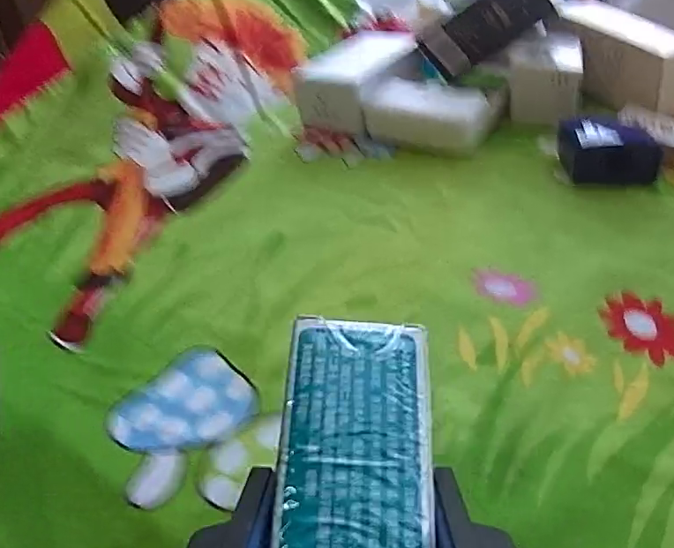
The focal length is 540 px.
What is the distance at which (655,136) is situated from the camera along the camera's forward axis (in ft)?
0.810

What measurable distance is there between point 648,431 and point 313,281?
0.139m

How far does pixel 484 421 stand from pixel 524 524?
3.7 cm

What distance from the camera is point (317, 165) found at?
286 mm

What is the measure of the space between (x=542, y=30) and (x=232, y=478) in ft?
1.043

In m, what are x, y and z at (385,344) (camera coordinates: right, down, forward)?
(0.011, 0.015, 0.118)

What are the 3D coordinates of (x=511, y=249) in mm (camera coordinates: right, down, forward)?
(72, -11, 218)

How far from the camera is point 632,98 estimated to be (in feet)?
0.936

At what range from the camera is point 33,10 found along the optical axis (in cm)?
47.9

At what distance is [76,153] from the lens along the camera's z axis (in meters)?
0.273

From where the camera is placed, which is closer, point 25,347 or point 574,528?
point 574,528

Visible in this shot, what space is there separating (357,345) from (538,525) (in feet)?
0.253

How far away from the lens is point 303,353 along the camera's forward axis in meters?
0.116

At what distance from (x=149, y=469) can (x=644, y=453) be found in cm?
16.1

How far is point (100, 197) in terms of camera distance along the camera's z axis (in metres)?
0.271

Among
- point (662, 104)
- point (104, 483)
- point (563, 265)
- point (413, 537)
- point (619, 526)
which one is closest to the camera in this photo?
point (413, 537)

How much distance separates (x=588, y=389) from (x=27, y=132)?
0.981 ft

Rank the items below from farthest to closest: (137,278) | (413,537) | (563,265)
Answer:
(137,278), (563,265), (413,537)

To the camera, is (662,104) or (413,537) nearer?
(413,537)

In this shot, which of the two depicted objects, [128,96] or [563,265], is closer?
[563,265]

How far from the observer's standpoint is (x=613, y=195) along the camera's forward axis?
0.779 feet

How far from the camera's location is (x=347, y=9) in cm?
39.7

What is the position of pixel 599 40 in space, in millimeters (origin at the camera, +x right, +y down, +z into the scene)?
(159, -150, 286)
